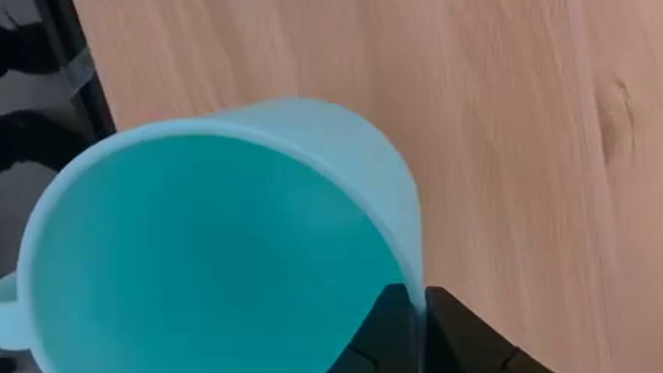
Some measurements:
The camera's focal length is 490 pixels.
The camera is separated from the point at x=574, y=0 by 9 inches.
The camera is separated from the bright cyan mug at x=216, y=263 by 6 inches.
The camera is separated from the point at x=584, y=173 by 8 inches.
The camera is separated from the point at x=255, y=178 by 6 inches.
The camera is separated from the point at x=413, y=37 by 8 inches.
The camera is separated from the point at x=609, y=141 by 9 inches.
